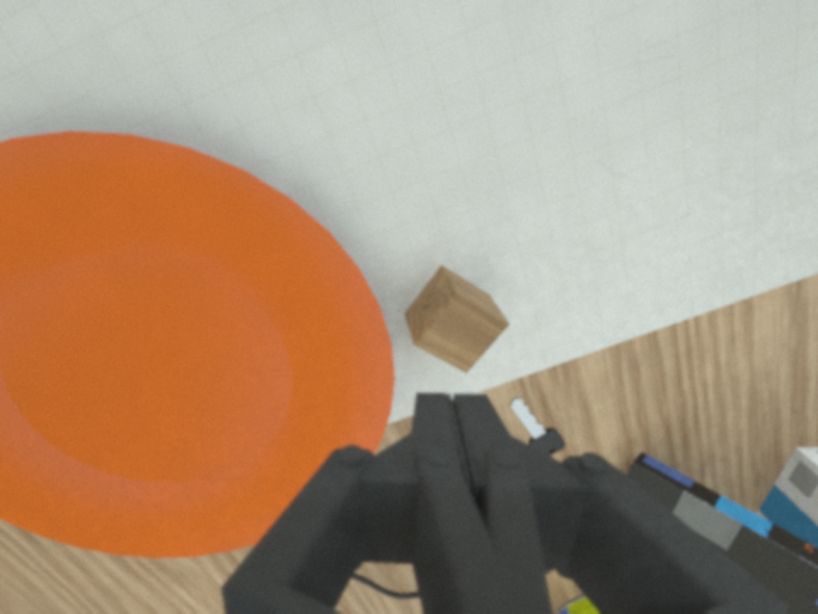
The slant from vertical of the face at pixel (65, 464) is 73 degrees.
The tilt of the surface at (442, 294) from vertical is 1 degree.
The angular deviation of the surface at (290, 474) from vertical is 80 degrees.
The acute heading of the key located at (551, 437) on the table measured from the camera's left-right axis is 57 degrees.
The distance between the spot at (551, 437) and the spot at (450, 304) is 13.2 centimeters.
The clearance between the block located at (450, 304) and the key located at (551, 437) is 5.5 centimeters.
